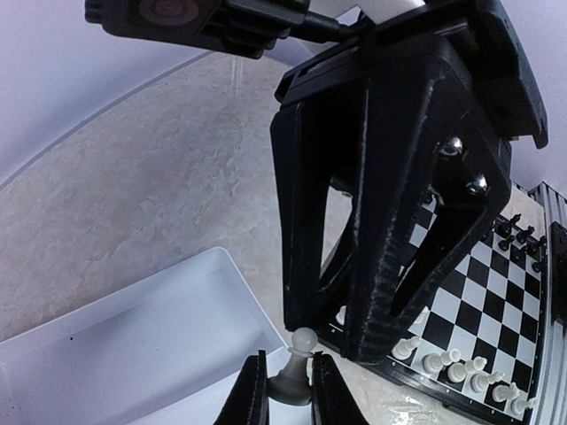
the white tray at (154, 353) side relative to gripper (left/right) - Left
the white pawn at (288, 387) from gripper fingertips - 1.1 centimeters
side offset from the fingertips to the board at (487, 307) - 22.3 centimeters right
fingertip advance needed to reach the white tray - 9.6 centimeters
